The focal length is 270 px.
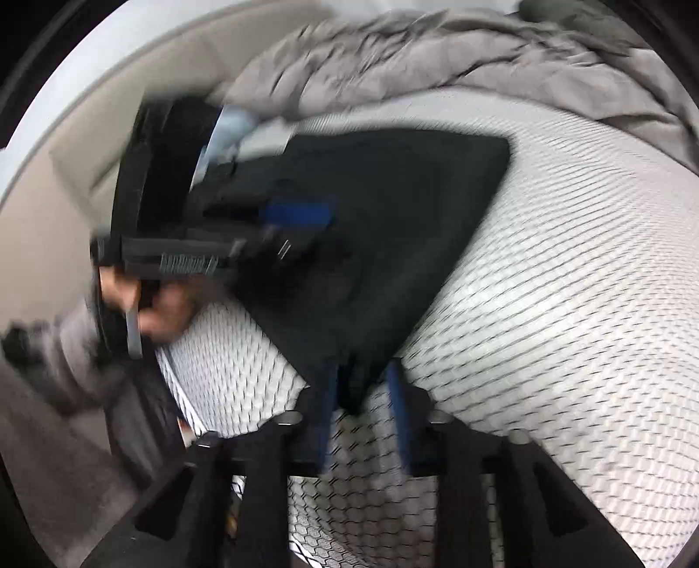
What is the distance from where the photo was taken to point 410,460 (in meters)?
0.07

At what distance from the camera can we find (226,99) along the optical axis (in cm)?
70.1

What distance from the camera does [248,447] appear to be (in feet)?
0.21

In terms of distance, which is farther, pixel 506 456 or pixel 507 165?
pixel 507 165

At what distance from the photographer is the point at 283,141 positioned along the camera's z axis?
1.825ft

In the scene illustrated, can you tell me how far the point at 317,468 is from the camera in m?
0.07

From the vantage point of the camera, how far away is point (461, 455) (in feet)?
0.20

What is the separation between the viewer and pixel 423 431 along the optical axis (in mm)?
77

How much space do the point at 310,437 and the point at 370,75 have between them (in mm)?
755

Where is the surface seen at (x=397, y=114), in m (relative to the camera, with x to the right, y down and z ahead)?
(0.084, -0.352, 0.430)

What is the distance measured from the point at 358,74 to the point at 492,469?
81.0cm

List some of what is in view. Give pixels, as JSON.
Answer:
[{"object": "pants", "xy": [393, 219]}, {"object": "beige panel", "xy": [62, 199]}]

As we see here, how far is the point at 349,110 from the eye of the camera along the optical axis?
1.781ft

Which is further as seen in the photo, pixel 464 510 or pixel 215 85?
pixel 215 85

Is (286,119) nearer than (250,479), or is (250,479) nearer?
(250,479)

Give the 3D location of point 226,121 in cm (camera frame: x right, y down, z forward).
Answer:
(-46.7, -63.6, 74.2)

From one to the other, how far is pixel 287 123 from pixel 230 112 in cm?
33.8

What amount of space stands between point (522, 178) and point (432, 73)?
49.0 centimetres
